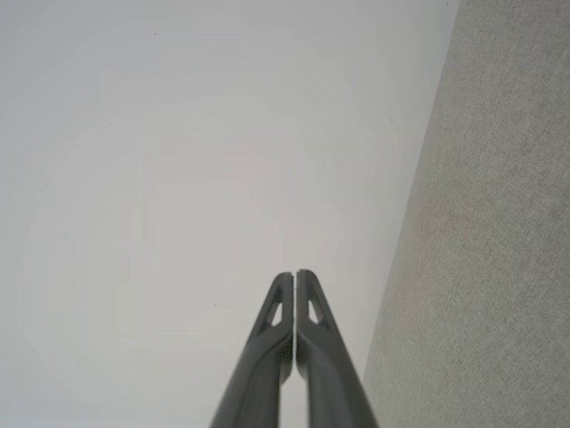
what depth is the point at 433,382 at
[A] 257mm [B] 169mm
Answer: A
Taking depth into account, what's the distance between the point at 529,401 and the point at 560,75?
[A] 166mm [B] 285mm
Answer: A
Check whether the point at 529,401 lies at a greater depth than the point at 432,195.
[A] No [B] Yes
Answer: A
